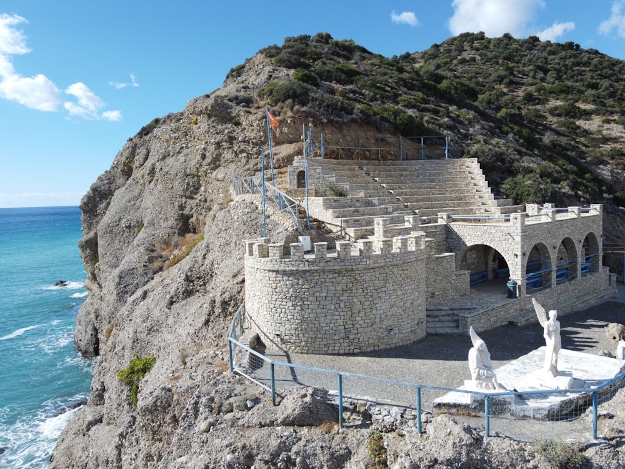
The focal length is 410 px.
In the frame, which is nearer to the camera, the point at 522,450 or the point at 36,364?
the point at 522,450

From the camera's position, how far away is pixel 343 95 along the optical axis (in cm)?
2983

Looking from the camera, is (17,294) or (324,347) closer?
(324,347)

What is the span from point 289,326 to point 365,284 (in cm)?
243

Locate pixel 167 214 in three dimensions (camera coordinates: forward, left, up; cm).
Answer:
(2398, 846, 119)

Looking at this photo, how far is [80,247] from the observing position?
2927 centimetres

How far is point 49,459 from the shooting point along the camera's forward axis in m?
15.6

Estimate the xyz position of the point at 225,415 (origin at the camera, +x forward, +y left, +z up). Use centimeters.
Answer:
(924, 195, -408)

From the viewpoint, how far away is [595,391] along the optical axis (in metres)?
7.53

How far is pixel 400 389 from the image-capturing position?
9.39 m

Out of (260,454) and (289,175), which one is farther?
(289,175)

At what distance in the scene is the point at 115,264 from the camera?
2552 centimetres

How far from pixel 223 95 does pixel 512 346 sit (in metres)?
23.1

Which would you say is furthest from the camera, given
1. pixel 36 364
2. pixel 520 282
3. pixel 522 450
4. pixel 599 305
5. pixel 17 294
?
pixel 17 294

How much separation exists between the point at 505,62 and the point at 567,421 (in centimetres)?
6288

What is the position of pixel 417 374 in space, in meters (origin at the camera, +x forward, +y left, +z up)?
(10.43, -2.68, -3.55)

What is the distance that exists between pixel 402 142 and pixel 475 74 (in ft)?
113

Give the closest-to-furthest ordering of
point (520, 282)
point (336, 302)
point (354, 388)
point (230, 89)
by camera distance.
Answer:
point (354, 388)
point (336, 302)
point (520, 282)
point (230, 89)

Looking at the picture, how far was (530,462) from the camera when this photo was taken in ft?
23.6

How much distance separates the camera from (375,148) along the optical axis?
2609cm

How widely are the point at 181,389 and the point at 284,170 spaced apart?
14.2 meters

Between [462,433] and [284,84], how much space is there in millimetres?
23879

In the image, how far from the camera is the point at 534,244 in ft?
51.5
